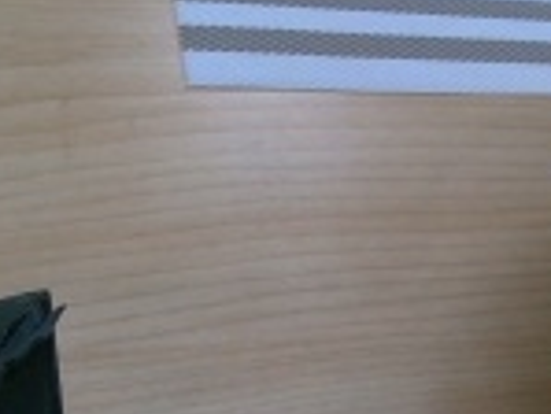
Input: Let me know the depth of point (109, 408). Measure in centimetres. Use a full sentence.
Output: Relative to the camera, point (109, 408) sits at a depth of 14.8 cm.
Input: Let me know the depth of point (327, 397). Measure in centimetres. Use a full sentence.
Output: Relative to the camera, point (327, 397) sits at a depth of 15.7 cm.
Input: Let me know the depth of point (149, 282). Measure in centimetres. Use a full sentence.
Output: Relative to the camera, point (149, 282) sits at a depth of 16.9 cm.
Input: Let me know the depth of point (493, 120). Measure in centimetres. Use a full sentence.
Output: Relative to the camera, point (493, 120) sits at a depth of 22.5 cm.
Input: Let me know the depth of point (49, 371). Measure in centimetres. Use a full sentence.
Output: Relative to the camera, point (49, 371) sits at a depth of 8.5 cm.
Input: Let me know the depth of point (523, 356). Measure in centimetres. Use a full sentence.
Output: Relative to the camera, point (523, 356) sits at a depth of 17.1 cm.
